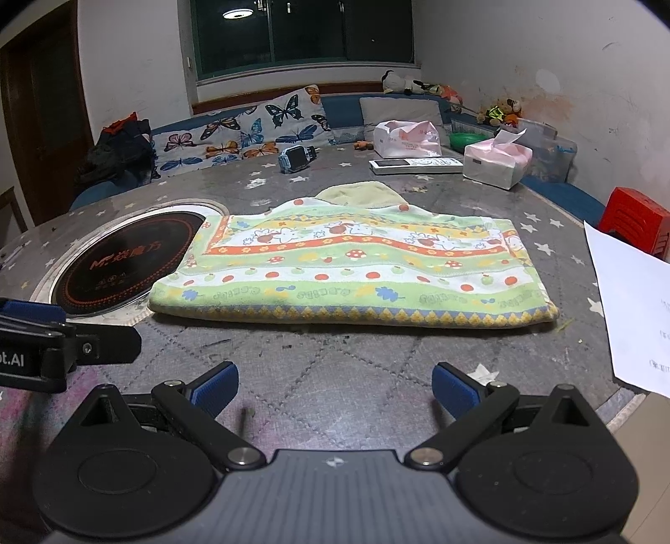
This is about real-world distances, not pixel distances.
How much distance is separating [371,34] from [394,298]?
3.19m

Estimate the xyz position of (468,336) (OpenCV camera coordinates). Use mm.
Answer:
(91, 32, 197)

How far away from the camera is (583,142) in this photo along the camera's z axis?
46.16 inches

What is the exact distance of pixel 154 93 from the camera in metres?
1.56

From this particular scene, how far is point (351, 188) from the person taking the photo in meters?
0.35

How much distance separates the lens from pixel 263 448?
0.15m

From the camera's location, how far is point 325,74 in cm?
221.1

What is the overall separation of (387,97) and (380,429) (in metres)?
2.22

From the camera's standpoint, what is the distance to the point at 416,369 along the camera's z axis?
18.1 centimetres

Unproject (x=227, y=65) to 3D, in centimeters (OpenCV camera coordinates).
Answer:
(-94.4, -196.1, 210.0)

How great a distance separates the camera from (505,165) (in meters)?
0.39

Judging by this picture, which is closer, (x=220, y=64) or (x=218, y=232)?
(x=218, y=232)

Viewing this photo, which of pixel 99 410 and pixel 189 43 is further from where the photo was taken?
pixel 189 43

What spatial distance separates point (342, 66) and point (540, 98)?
1.68m

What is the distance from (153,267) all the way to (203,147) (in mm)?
1711

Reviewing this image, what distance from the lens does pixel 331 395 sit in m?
0.17

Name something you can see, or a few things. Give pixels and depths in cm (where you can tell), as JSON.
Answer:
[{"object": "folded patterned cloth", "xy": [356, 268], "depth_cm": 22.3}, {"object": "pale yellow cloth", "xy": [356, 195], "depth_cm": 34.7}, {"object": "white paper", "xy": [632, 310]}, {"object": "star-print table", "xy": [356, 377], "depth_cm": 18.0}]

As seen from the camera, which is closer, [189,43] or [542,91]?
[542,91]
